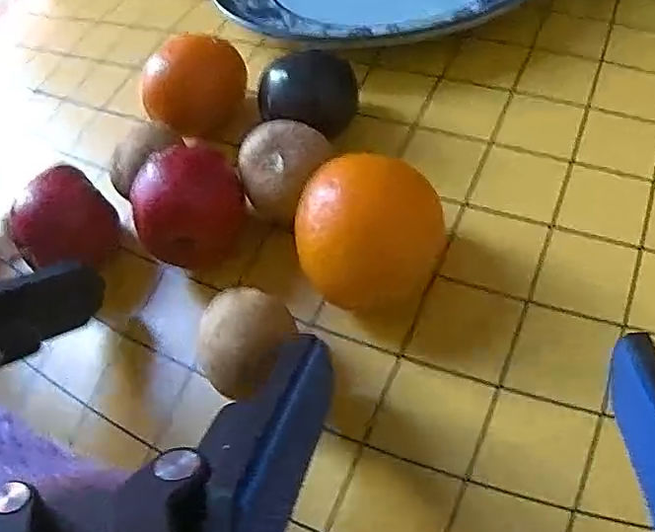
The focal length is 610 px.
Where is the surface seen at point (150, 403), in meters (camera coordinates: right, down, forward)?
(-0.046, 0.035, 0.148)

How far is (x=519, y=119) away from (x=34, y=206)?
0.141 meters

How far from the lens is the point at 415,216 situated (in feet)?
0.416

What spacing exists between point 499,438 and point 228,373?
0.061 m

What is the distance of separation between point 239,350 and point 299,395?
3.4 centimetres

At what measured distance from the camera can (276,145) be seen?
0.148 meters

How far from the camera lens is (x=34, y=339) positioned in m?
0.133

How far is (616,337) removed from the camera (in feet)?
0.419

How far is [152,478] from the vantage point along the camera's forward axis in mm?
79

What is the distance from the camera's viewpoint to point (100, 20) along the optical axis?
0.251 meters

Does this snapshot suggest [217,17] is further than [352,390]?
Yes

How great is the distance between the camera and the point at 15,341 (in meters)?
0.129

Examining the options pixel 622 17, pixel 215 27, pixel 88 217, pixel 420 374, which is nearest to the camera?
pixel 420 374

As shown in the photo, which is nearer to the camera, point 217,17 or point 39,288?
point 39,288

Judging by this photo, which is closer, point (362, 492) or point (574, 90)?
point (362, 492)

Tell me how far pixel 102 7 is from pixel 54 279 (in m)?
0.176

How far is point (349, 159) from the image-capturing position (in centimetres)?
13.3

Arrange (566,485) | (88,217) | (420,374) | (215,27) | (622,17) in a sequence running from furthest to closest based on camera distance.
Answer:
(215,27), (622,17), (88,217), (420,374), (566,485)

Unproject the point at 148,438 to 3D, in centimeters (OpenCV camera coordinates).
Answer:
(-4.6, 4.3, 14.4)

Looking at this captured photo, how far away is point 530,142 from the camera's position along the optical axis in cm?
16.1

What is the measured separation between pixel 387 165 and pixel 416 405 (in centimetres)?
5.3

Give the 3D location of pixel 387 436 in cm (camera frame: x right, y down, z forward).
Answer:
(1.2, 3.8, 13.1)

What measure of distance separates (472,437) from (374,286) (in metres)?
0.039
